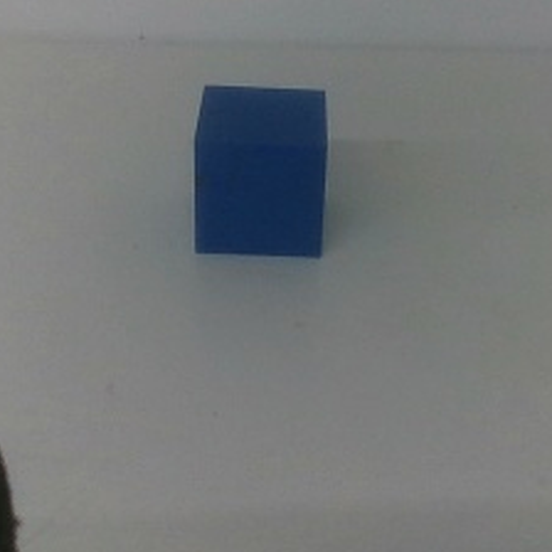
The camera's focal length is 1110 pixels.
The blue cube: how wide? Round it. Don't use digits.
five centimetres
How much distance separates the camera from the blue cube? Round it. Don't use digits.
forty-two centimetres
